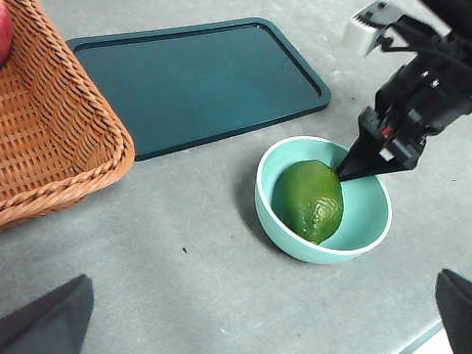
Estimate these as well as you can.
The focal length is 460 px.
Question: If the robot grabbed at the view's centre and missed the pale teal bowl at 365,226, which way should the next attempt move, left or right?
Answer: right

Question: One statement says the pale teal bowl at 365,226 is right of the image centre; another says it is left. Which should be rejected, the first or the second?
Answer: the second

